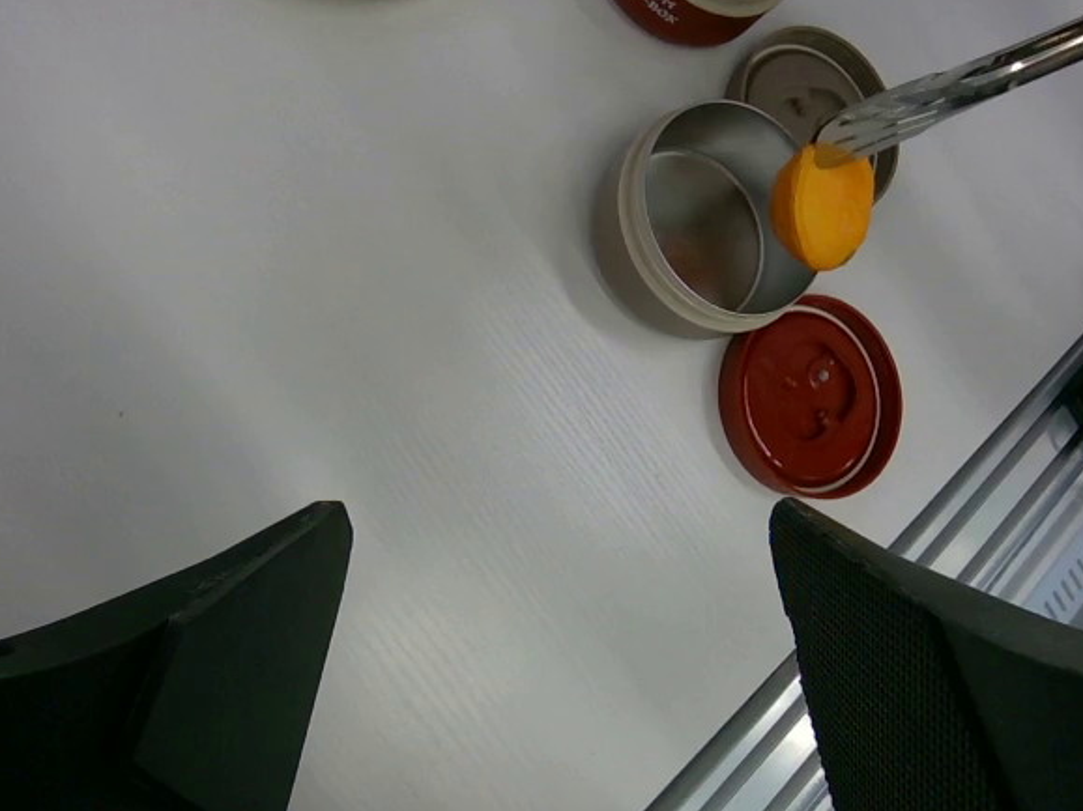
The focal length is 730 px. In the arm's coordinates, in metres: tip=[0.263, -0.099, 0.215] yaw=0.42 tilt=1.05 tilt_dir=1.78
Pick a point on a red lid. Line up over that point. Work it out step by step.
Red lid: at (810, 393)
Where the gripper would land: (409, 523)
Offset right in the picture ≈ 0.229 m
Offset up in the picture ≈ 0.075 m
Picture right, in the arm's axes = (cos(yaw), sin(yaw)) = (cos(0.42), sin(0.42)) = (0.913, 0.408)
Picture up, in the arm's axes = (-sin(yaw), cos(yaw)) = (-0.408, 0.913)
Move = offset right × picture right + offset up × picture up = 0.229 × (0.913, 0.408) + 0.075 × (-0.408, 0.913) = (0.178, 0.162) m
New position = tip + move = (0.263, -0.099) + (0.178, 0.162) = (0.441, 0.063) m
Distance to move = √(0.178² + 0.162²) = 0.241 m
Lined up already (within 0.02 m)? 0.241 ≥ 0.02, so no
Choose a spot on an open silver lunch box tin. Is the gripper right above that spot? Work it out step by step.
Open silver lunch box tin: at (642, 217)
Where the gripper would land: (409, 523)
Offset right in the picture ≈ 0.097 m
Offset up in the picture ≈ 0.142 m
Picture right, in the arm's axes = (cos(yaw), sin(yaw)) = (cos(0.42), sin(0.42)) = (0.913, 0.408)
Picture up, in the arm's axes = (-sin(yaw), cos(yaw)) = (-0.408, 0.913)
Move = offset right × picture right + offset up × picture up = 0.097 × (0.913, 0.408) + 0.142 × (-0.408, 0.913) = (0.031, 0.169) m
New position = tip + move = (0.263, -0.099) + (0.031, 0.169) = (0.294, 0.070) m
Distance to move = √(0.031² + 0.169²) = 0.172 m
Lined up (within 0.02 m)? 0.172 ≥ 0.02, so no
